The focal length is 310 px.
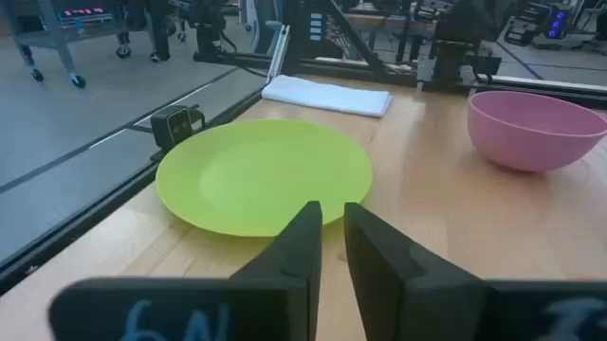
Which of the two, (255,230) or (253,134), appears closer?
(255,230)

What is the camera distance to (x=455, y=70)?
0.650 m

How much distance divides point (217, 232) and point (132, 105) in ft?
8.881

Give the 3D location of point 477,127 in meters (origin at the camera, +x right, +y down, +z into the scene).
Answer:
(0.229, -0.055, 0.395)

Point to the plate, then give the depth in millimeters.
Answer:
[260,176], 376 millimeters

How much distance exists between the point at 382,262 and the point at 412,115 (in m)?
0.530

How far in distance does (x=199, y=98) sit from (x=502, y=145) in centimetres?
260.8

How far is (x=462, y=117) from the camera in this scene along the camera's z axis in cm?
54.4

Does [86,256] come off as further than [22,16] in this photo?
No

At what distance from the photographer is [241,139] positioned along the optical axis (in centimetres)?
44.8

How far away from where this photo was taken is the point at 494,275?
0.261 metres

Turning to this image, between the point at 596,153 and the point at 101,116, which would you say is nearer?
the point at 596,153

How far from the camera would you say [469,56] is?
0.638m

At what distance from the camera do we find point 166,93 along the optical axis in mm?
2797

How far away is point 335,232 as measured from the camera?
301 millimetres

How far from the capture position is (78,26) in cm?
299.4

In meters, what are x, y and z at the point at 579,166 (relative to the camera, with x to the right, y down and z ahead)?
(0.381, -0.005, 0.414)

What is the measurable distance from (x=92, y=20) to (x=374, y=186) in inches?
150.26
